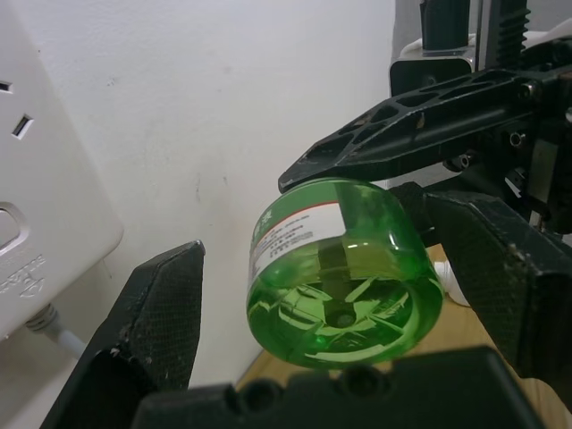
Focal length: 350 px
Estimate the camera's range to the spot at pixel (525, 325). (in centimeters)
6.6 centimeters or so.
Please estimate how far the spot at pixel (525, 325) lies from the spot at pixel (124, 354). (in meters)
About 0.074 meters, straight-line.
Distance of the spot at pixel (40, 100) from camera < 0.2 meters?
yes
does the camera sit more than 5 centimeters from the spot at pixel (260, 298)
yes
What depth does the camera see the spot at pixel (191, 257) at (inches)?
4.0 inches from the camera.
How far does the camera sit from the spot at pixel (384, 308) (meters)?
About 0.098 meters from the camera.
